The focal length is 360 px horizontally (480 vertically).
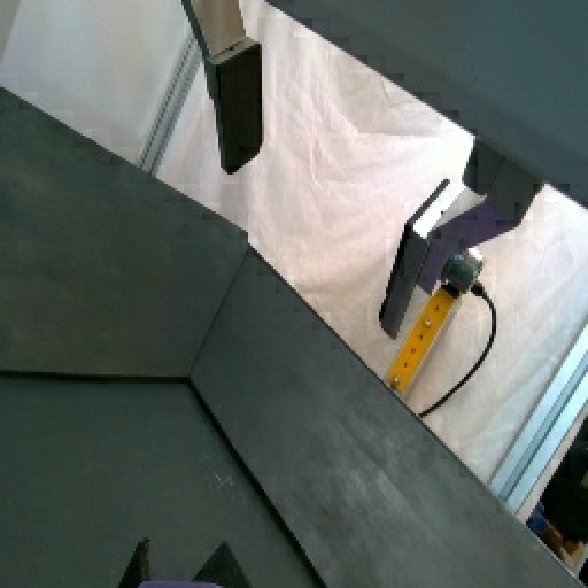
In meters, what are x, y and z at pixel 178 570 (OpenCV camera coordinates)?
(-0.090, 0.170, 0.294)

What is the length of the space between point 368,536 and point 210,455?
0.193 metres

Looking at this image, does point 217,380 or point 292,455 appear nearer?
point 292,455

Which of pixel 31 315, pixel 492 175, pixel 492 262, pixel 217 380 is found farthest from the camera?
pixel 492 262

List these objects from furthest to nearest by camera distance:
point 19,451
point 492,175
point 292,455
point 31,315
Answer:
point 292,455, point 31,315, point 19,451, point 492,175

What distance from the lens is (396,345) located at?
1.904 feet

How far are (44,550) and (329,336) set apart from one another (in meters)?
0.387

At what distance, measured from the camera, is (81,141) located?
1.334 ft

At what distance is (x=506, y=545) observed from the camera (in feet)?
1.290

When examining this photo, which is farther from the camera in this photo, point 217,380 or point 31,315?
point 217,380

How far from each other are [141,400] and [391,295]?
0.376 m

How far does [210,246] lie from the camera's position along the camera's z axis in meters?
0.566

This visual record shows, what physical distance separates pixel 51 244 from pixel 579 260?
65.2 cm

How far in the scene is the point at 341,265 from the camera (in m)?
0.646

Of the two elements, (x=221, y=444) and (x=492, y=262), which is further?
(x=492, y=262)

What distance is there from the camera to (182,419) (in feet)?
1.464

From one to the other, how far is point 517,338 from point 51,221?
59.8 cm

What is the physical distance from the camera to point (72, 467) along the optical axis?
30.3cm

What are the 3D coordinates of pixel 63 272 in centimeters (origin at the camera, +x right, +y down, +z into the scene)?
(-23.4, -1.9, 37.4)

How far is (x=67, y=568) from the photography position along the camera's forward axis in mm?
246

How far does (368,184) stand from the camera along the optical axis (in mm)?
672

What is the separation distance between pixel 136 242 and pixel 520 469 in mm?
541

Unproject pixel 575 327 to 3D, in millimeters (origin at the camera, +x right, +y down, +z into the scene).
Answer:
(384, 31, 474)
